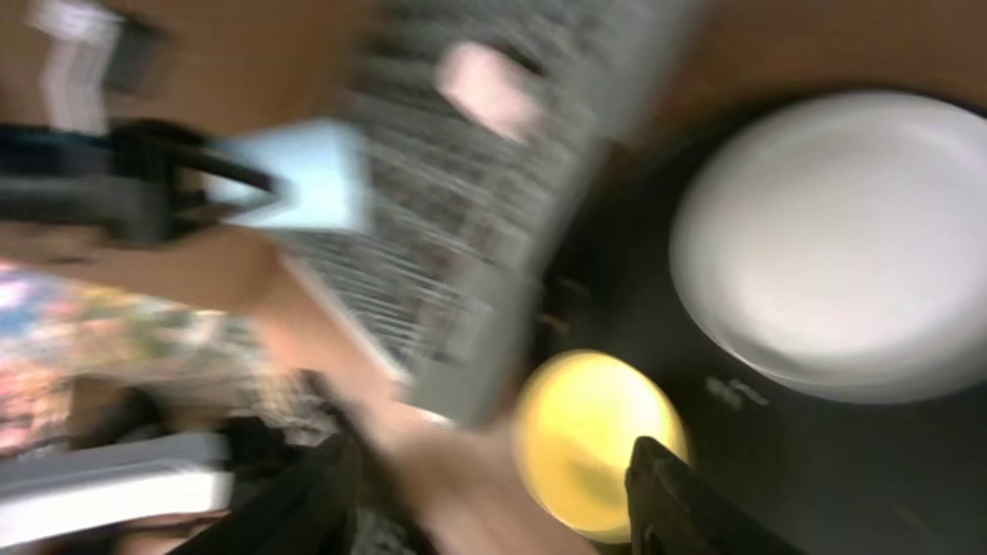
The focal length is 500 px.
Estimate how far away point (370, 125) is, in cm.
72.0
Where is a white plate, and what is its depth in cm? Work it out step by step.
Pixel: (830, 236)
Edges: (829, 97), (829, 396)
Size in pixels = 396 − 97 = 299 px
True size ≈ 20.0 cm
Distance = focal length × true size ÷ size in pixels = 500 × 20.0 ÷ 299 = 33.4 cm
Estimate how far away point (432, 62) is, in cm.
64.3
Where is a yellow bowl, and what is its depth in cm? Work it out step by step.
Pixel: (594, 406)
Edges: (544, 507), (641, 375)
Size in pixels = √((641 − 544)² + (507 − 375)²) = 164 px
True size ≈ 11.8 cm
Distance = focal length × true size ÷ size in pixels = 500 × 11.8 ÷ 164 = 36.0 cm
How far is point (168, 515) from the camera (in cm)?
46.5
